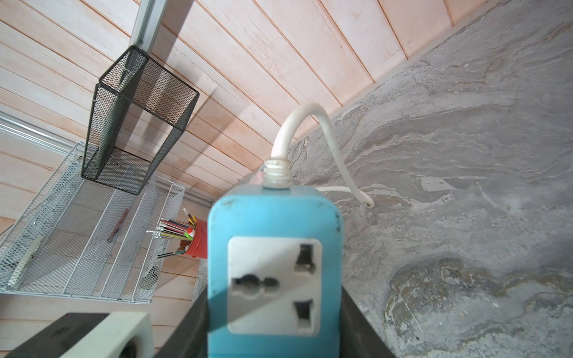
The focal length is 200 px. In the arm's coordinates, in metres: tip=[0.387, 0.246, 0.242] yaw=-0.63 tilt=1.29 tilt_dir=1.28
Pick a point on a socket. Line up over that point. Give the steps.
Socket: pixel (274, 283)
Going straight down, the gripper lands at: (438, 323)
Offset right in the image ≈ 0.025 m (measured in the arm's xy plane; from this camera angle, the point appears left of the landing spot)
Offset up in the image ≈ -0.005 m (measured in the arm's xy plane; from this camera angle, the point appears above the landing spot)
Image right, in the arm's axes = (cos(yaw), sin(yaw)) = (cos(-0.63), sin(-0.63)) = (0.808, -0.589)
Image up, in the arm's axes = (-sin(yaw), cos(yaw)) = (0.589, 0.808)
Move = offset right · image right + offset up · image up = 0.025 · (0.808, -0.589) + (-0.005) · (0.589, 0.808) = (0.017, -0.019) m
Goal = tip + move = (0.387, 0.246) + (0.017, -0.019) = (0.404, 0.227) m
Distance to move = √(0.017² + (-0.019)²) = 0.025 m
Already lined up (within 0.02 m)? 0.025 ≥ 0.02, so no
